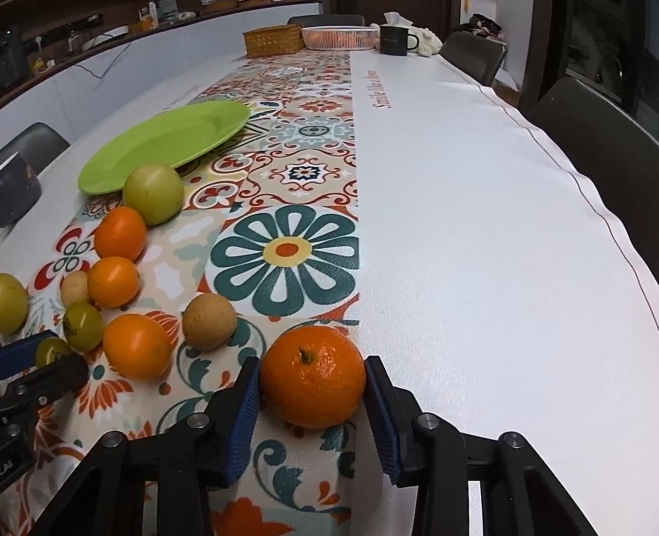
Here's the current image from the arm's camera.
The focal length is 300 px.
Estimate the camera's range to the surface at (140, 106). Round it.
Somewhere near 52 centimeters.
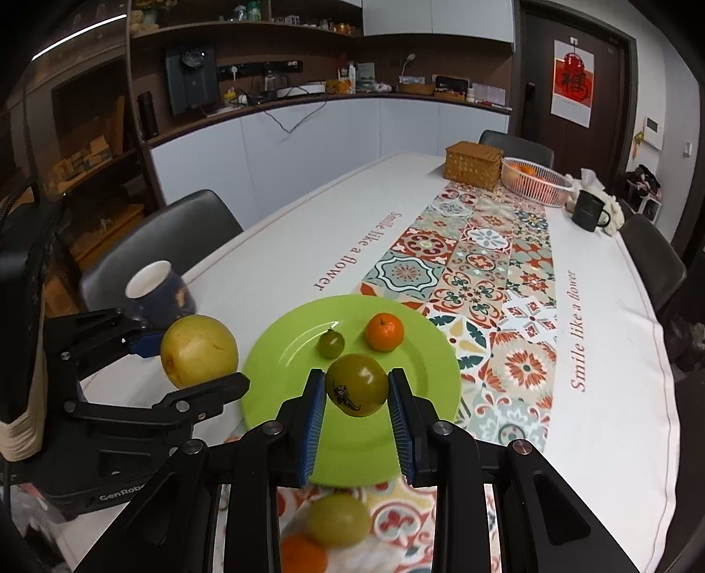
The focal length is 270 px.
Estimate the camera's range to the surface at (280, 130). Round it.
Somewhere near 100 centimeters.
